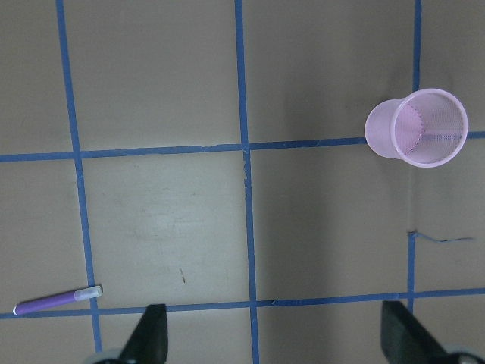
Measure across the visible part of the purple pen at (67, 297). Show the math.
True span ≈ 13.7 cm
Edges: (13, 310), (102, 289)
Apparent span = √((102 - 13)² + (310 - 289)²) = 91 px
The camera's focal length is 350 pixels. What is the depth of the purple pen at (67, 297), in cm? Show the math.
Distance from the camera = focal length · true span / apparent span = 350 · 13.7 / 91 = 52.7 cm
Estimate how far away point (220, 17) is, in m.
0.472
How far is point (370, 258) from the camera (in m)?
0.526
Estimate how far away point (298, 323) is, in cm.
53.9
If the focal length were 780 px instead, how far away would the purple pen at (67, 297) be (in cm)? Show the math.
Distance from the camera = focal length · true span / apparent span = 780 · 13.7 / 91 = 117.4 cm
